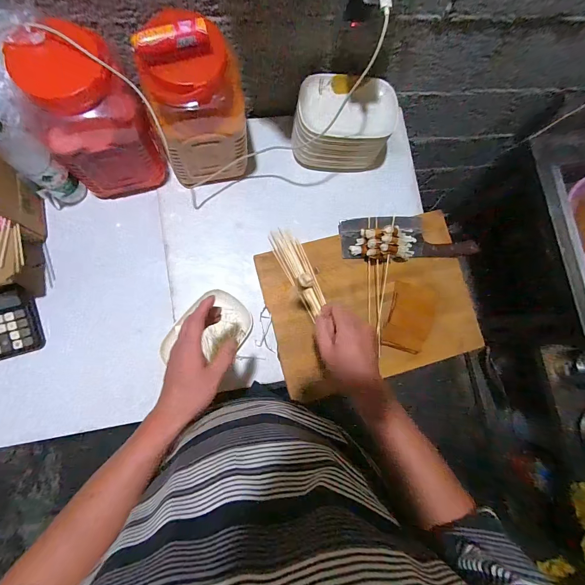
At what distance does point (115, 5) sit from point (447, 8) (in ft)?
1.817

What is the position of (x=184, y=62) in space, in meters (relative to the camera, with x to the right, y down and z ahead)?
(-0.156, -0.328, 0.451)

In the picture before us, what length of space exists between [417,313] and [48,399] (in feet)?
2.597

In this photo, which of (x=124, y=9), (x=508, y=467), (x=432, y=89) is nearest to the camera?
(x=124, y=9)

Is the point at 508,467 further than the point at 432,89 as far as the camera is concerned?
Yes

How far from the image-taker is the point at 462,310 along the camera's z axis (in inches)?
27.91

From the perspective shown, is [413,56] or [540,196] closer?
[413,56]

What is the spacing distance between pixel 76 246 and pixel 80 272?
0.178 ft

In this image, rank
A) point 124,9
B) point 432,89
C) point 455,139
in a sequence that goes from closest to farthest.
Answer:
point 124,9 < point 432,89 < point 455,139

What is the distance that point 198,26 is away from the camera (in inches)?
16.79

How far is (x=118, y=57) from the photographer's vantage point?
53.8 centimetres

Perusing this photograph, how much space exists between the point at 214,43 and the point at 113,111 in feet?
0.660

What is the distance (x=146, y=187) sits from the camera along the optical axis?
2.128 feet

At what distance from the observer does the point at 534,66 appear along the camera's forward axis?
0.799 meters

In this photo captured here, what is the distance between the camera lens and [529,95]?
84.8 centimetres

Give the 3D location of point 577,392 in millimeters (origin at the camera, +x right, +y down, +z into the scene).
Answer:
(1037, 365, 1147)

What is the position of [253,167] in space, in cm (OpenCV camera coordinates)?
(-8.8, -28.0, 70.4)

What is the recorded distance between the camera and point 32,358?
2.064 ft

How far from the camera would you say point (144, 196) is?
0.662 meters

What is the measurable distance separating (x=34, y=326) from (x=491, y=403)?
1805 millimetres

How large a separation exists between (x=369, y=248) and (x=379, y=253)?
23mm

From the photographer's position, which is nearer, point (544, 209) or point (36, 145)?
point (36, 145)

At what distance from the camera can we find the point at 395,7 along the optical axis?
55.0cm
